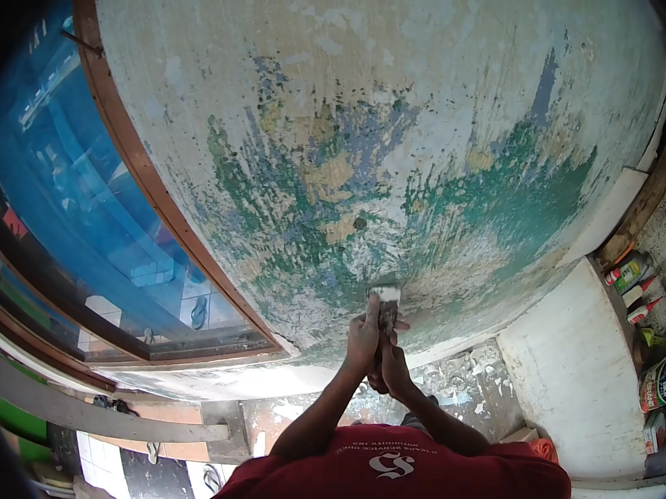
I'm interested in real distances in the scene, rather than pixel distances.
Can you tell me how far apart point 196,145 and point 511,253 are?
1.822 ft

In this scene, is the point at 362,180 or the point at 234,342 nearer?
the point at 362,180

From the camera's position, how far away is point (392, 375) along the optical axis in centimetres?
37.8

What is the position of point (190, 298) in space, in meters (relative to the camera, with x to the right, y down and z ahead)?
(-1.201, 0.394, 1.874)

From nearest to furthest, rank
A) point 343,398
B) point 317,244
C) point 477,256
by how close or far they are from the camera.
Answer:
point 317,244, point 343,398, point 477,256

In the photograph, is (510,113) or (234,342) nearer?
(510,113)

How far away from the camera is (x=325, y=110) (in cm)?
18.5

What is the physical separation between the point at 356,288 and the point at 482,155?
0.915 ft

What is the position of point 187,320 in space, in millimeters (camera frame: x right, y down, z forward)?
(-1153, 538, 1724)

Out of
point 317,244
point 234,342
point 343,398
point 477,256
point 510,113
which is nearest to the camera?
point 510,113

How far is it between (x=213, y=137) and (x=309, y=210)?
0.125 meters

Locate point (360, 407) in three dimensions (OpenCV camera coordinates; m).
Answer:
(0.139, 0.888, 1.233)

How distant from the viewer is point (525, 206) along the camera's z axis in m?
0.323

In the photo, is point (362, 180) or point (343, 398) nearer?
point (362, 180)

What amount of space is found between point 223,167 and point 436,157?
0.681 ft

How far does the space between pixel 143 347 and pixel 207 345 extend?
0.846 ft

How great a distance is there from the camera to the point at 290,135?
0.647 ft

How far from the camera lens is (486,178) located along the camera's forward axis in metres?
0.268

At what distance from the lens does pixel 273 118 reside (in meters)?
0.181

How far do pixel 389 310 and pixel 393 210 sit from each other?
0.192 meters

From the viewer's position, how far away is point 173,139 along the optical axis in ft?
0.552

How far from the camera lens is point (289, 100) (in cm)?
17.1

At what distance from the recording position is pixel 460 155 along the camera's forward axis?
23.8 cm
